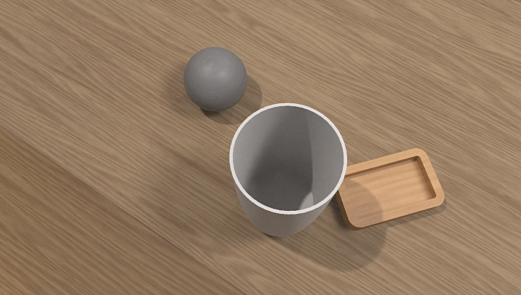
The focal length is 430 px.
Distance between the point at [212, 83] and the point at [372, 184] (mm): 205
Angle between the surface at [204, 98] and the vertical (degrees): 23
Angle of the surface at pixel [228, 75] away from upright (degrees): 55
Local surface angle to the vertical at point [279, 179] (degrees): 90
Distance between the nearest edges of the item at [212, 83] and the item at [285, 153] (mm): 72
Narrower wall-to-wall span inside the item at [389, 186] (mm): 49
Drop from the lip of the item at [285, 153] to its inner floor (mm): 150
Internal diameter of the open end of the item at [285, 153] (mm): 86
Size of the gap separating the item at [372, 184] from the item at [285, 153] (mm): 20
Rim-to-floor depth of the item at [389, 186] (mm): 12
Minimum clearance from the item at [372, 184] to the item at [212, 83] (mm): 133
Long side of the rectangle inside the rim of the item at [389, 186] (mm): 90
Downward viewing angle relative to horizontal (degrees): 70
